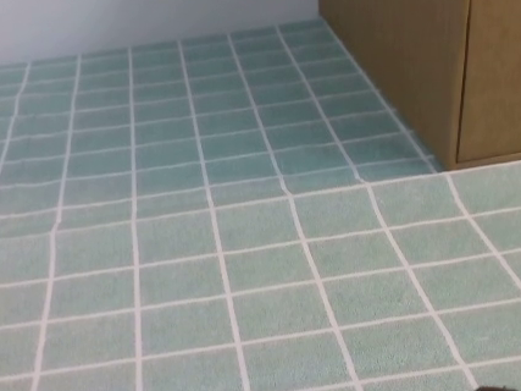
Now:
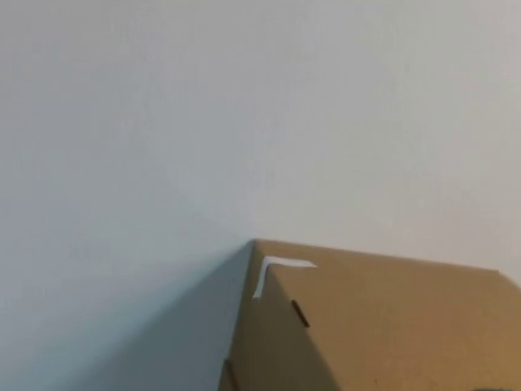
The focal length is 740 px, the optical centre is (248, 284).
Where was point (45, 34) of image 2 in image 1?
out of view
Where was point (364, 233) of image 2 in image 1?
out of view
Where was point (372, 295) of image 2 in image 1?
out of view
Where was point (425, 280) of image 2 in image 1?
out of view
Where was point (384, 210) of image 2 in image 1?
out of view
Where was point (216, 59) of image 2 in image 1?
out of view
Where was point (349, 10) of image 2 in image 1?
out of view
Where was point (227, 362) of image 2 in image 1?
out of view
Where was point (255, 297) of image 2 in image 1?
out of view
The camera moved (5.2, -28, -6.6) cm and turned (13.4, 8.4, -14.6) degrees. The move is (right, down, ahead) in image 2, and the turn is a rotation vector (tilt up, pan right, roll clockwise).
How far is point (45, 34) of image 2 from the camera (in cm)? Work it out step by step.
In image 1: out of view, so can't triangulate
Depth by eye ≈ 61.6 cm
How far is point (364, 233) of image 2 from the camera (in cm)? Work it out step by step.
In image 1: out of view, so can't triangulate
Depth by eye ≈ 74.4 cm
